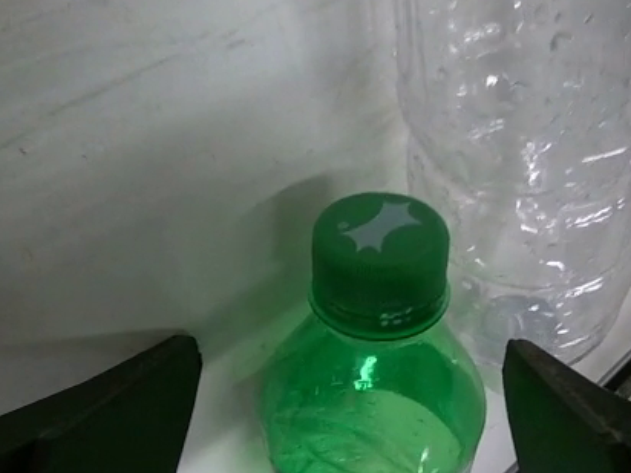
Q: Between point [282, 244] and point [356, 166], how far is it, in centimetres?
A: 2.8 centimetres.
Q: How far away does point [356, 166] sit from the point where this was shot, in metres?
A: 0.156 metres.
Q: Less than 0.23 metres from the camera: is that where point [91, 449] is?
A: Yes.
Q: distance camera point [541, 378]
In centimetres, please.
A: 10.8 centimetres.
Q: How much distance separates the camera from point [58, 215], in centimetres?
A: 11.3 centimetres.
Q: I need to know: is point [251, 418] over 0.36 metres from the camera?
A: No.
